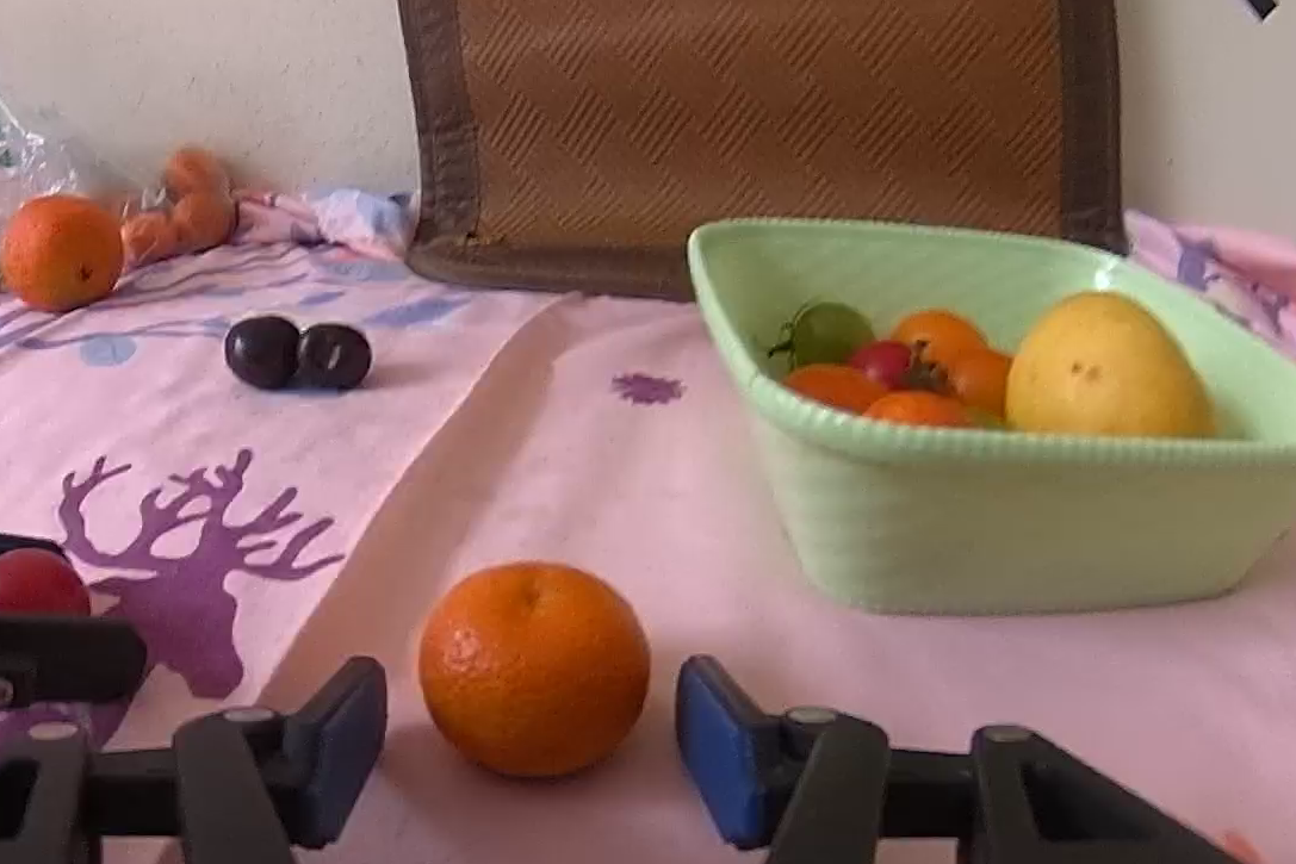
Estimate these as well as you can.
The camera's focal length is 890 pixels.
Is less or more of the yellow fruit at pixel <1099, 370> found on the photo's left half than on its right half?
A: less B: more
A
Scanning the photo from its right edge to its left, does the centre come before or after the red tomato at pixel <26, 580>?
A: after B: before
B
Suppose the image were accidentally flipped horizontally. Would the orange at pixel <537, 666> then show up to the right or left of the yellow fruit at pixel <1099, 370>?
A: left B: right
B
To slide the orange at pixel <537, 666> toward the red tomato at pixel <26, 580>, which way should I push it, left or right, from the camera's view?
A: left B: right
A
